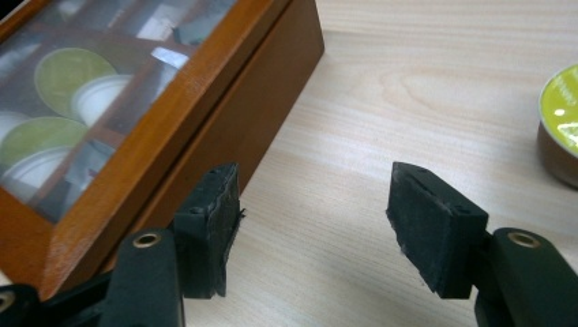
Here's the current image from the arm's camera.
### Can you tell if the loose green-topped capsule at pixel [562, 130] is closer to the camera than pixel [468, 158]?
yep

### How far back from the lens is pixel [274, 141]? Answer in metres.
Somewhere near 0.184 metres.

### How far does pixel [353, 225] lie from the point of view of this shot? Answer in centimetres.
Roughly 14.5 centimetres from the viewpoint.

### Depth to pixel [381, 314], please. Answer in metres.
The depth is 0.124 metres.

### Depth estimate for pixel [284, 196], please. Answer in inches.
Estimated at 6.4 inches.

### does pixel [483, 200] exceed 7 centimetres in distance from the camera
yep

